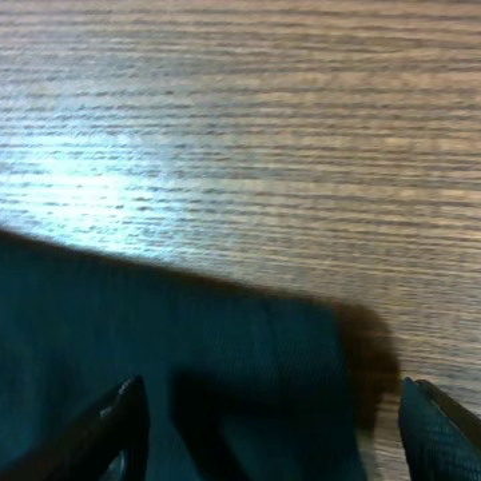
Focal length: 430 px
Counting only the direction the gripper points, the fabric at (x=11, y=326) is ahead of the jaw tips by 1.1 inches.
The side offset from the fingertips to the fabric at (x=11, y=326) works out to 3.0 inches to the left.
